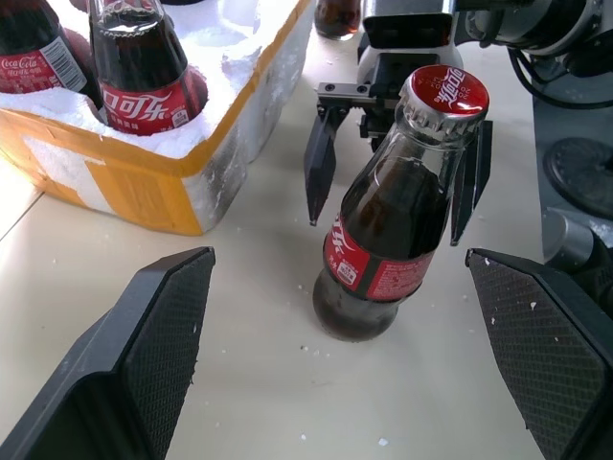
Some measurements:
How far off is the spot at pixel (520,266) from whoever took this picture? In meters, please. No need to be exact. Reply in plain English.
The spot at pixel (520,266) has a depth from the camera of 0.08 m.

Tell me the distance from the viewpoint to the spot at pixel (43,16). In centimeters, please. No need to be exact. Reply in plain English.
The z-distance from the camera to the spot at pixel (43,16) is 20 cm.

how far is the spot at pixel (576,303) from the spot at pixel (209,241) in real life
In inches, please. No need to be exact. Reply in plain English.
As the crow flies, the spot at pixel (209,241) to the spot at pixel (576,303) is 9 in.

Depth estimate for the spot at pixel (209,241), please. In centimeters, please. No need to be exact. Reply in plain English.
The range from the camera to the spot at pixel (209,241) is 27 cm.

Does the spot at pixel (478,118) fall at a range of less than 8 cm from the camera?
No

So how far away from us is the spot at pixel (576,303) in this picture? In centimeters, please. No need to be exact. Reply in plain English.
From the lens, the spot at pixel (576,303) is about 7 cm away.

